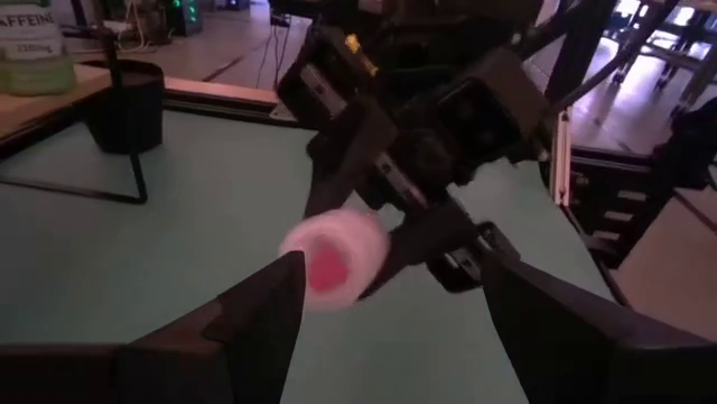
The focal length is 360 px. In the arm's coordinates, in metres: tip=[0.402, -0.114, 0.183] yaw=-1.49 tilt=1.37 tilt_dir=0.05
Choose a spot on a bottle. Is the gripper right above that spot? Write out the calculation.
Bottle: at (36, 62)
Spot straight below the gripper: below the image
Offset right in the image: about -0.247 m
Offset up in the image: about 0.194 m
Image right, in the arm's axes = (cos(yaw), sin(yaw)) = (cos(-1.49), sin(-1.49)) = (0.081, -0.997)
Image up, in the arm's axes = (-sin(yaw), cos(yaw)) = (0.997, 0.081)
Move = offset right * image right + offset up * image up = -0.247 * (0.081, -0.997) + 0.194 * (0.997, 0.081) = (0.173, 0.262) m
Target = tip + move = (0.402, -0.114) + (0.173, 0.262) = (0.575, 0.148) m
Length of the move = sqrt(0.173^2 + 0.262^2) = 0.314 m
Lined up (within 0.02 m)? 0.314 >= 0.02, so no
